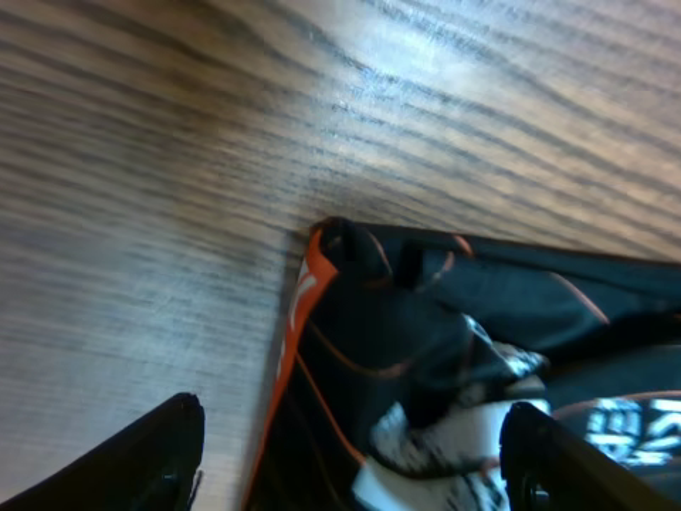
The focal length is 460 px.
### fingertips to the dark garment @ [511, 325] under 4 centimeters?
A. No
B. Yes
A. No

